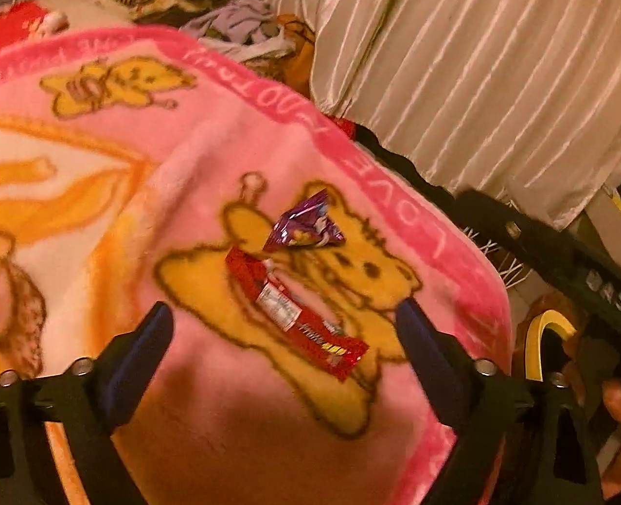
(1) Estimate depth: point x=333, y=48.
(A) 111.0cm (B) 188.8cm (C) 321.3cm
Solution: (A)
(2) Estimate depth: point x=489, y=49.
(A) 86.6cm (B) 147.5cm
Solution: (A)
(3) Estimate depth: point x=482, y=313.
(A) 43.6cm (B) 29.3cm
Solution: (B)
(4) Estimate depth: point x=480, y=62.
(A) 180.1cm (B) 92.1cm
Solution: (B)
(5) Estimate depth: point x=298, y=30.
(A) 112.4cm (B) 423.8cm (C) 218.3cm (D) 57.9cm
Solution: (A)
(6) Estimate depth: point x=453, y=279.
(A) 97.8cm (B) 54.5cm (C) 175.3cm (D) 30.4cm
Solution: (D)
